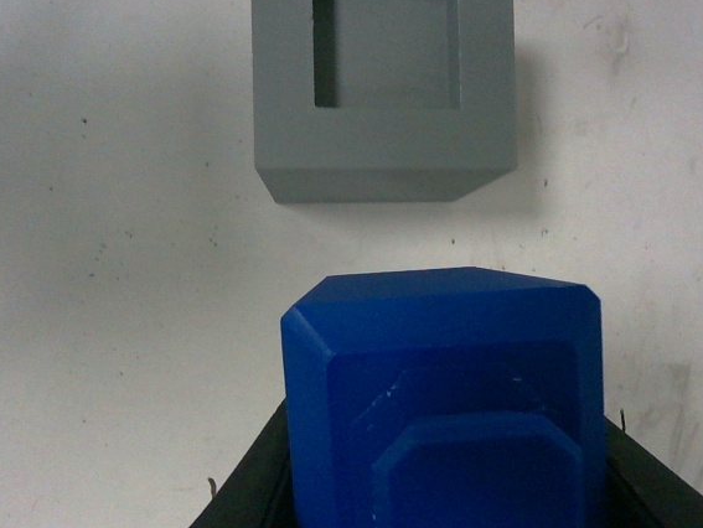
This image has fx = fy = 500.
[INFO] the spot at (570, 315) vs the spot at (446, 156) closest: spot at (570, 315)
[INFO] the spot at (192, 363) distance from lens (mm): 236
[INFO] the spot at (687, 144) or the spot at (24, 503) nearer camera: spot at (24, 503)
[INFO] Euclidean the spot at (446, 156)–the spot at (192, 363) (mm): 152
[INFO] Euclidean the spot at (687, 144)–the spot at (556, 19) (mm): 99
